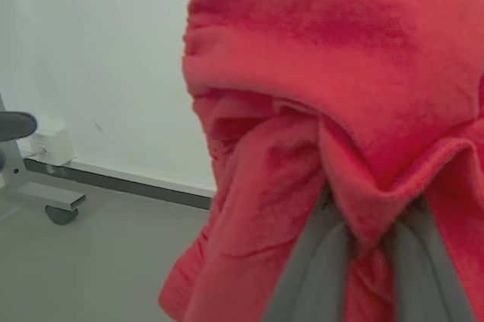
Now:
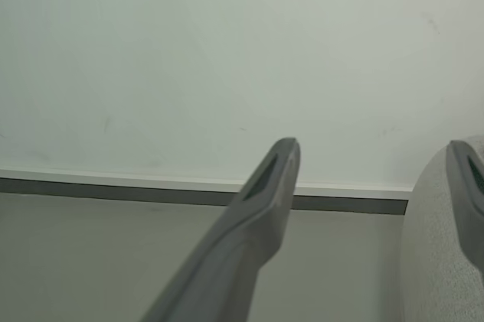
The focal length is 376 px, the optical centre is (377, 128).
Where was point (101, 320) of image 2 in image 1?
[166, 319]
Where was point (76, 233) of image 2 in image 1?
[156, 233]
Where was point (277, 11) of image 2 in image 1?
hidden
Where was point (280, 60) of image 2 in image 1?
hidden
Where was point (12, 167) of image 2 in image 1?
[111, 167]
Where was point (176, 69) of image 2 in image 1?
hidden
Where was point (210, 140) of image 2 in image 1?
hidden
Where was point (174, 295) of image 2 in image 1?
on the gripper
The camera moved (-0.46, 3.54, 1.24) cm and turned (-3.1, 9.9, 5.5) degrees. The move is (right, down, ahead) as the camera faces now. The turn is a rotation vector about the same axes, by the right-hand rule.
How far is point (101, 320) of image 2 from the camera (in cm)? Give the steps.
In image 1: (166, 319)
Lens distortion: too large to triangulate
Estimated depth ≈ 58.7 cm
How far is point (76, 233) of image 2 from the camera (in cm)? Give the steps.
In image 1: (156, 233)
Lens distortion: too large to triangulate
Estimated depth ≈ 74.4 cm
